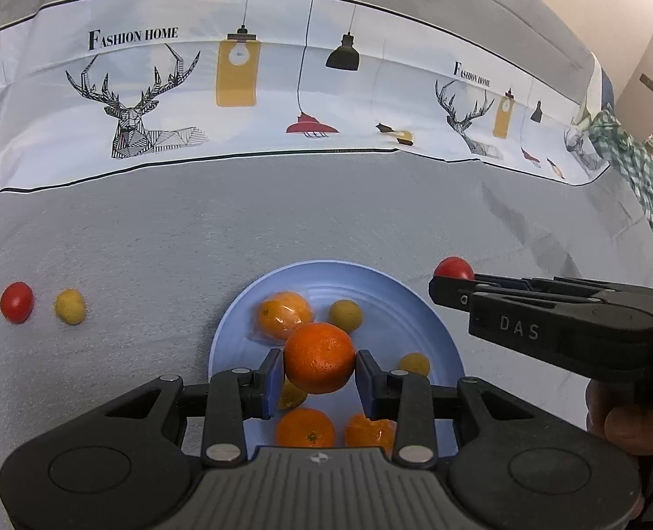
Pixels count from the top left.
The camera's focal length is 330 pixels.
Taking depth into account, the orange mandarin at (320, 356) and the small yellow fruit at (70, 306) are 19.4 cm apart.
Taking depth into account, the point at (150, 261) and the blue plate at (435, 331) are 25.5 cm apart.
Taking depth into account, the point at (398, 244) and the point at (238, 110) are 29.6 cm apart.
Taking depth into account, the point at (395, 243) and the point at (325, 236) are 7.9 cm apart.
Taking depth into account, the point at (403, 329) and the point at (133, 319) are 22.7 cm apart.
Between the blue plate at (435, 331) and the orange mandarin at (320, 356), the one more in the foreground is the orange mandarin.
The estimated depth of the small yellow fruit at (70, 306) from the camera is 18.9 cm.
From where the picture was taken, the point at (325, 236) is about 32.9 cm away.
